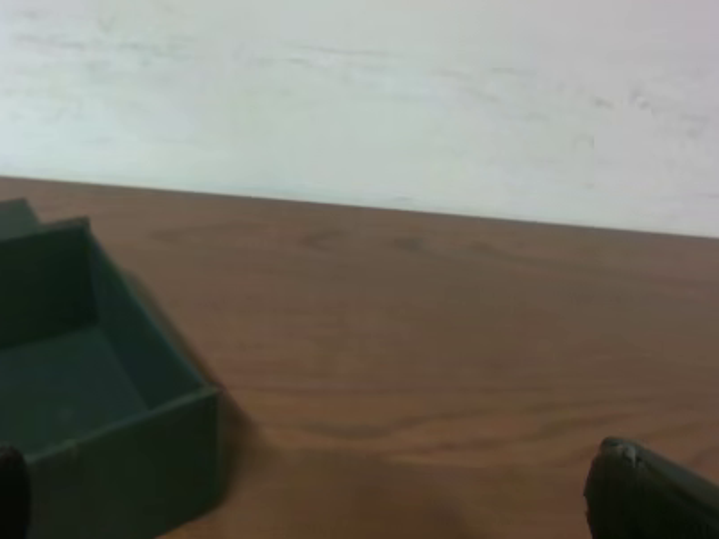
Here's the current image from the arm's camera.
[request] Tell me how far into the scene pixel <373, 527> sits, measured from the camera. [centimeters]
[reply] 28.6cm
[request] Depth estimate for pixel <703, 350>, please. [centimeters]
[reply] 46.6cm
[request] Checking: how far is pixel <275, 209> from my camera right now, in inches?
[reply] 23.5in
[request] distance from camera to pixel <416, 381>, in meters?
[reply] 0.388m
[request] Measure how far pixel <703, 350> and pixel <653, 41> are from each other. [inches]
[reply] 11.5in
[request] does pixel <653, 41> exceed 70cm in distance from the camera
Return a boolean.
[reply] false
